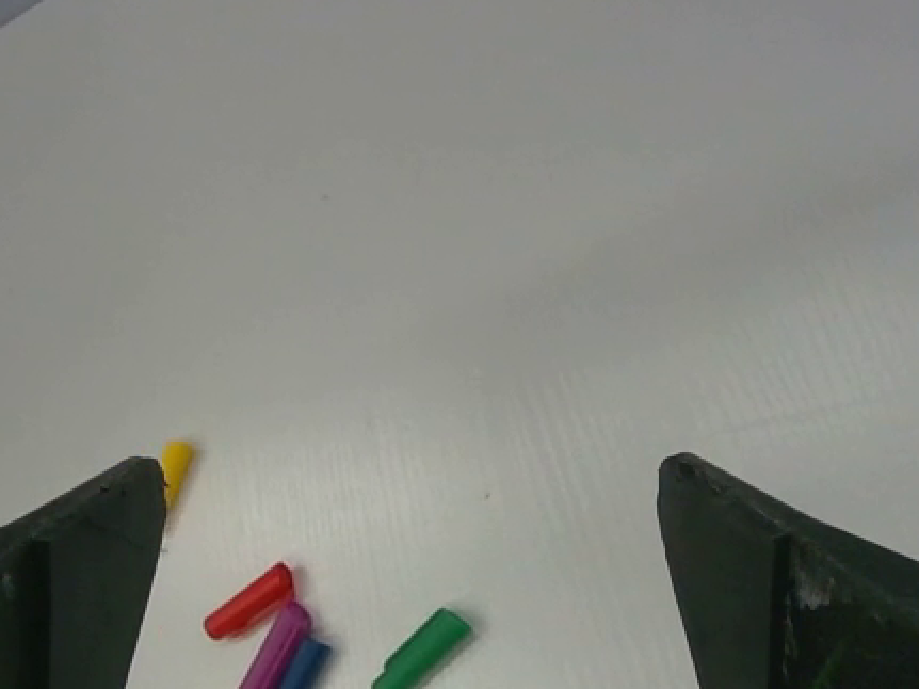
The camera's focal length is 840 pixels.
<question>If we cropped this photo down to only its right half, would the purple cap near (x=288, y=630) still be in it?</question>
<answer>No</answer>
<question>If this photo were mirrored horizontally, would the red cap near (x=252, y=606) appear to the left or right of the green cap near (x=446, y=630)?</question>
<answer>Right</answer>
